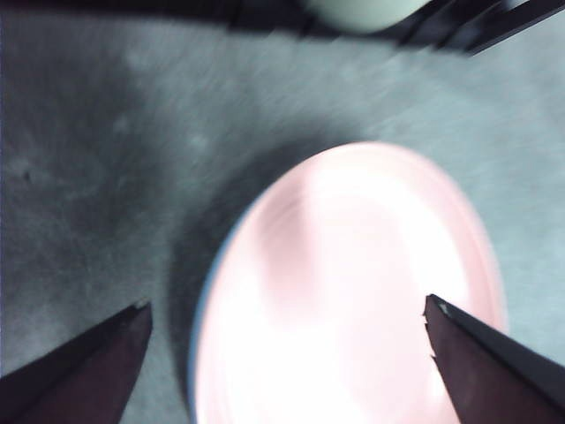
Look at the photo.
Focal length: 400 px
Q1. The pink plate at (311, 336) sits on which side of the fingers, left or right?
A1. Right.

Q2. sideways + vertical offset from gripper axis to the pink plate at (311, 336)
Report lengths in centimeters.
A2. 1.0 cm to the right, then 6.2 cm down.

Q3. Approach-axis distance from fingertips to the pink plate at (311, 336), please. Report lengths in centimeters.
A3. Around 6.8 cm.

